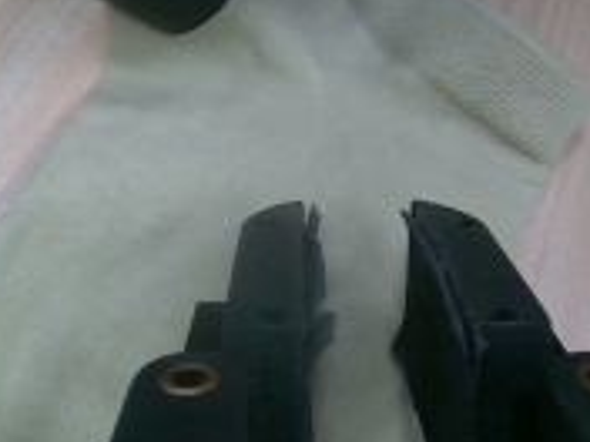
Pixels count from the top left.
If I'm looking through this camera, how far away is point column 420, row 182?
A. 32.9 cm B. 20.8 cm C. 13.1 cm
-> C.
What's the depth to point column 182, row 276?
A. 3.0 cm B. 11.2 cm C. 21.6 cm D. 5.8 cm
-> B.
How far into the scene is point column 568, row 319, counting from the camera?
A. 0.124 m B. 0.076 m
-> A.
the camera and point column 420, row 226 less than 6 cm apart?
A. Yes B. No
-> B.
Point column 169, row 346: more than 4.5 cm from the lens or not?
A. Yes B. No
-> A.
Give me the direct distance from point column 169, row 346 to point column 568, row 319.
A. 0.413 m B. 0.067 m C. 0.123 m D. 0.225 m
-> B.
